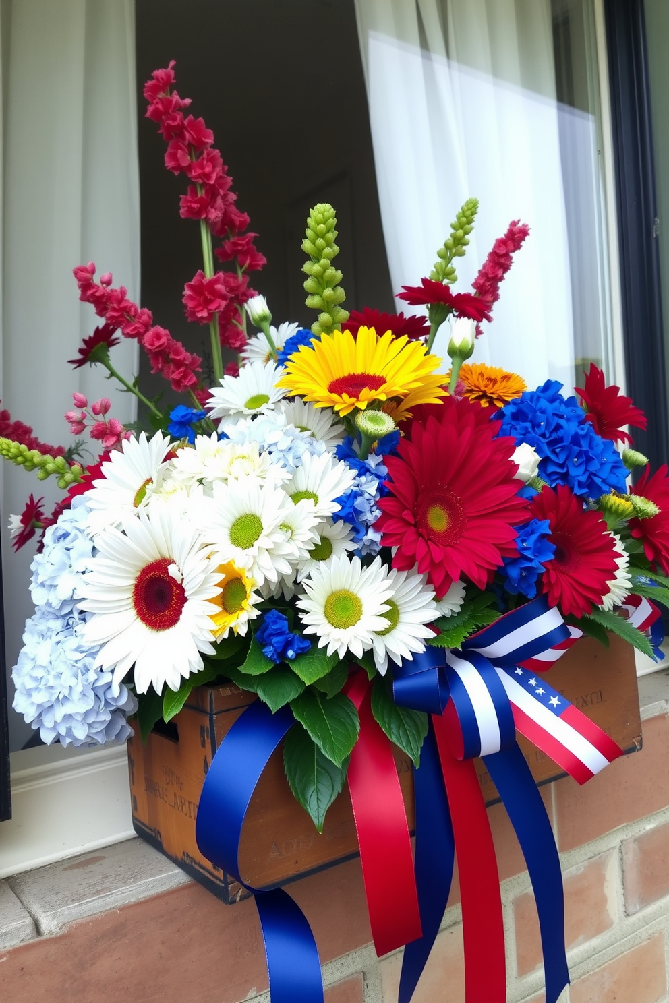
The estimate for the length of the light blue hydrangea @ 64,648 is 15.0 centimeters.
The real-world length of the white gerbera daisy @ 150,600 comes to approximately 12.1 centimeters.
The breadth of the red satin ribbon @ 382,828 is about 3.2 centimeters.
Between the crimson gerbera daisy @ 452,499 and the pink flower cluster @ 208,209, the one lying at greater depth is the pink flower cluster.
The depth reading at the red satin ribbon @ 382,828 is 64.5 centimeters.
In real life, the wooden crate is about 35.9 centimeters long.
